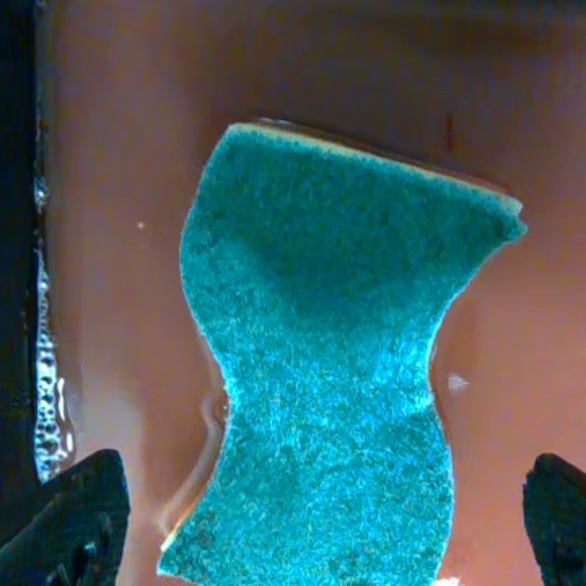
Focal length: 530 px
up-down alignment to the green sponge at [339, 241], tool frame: 0.033 meters up
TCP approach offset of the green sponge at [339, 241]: 0.035 meters
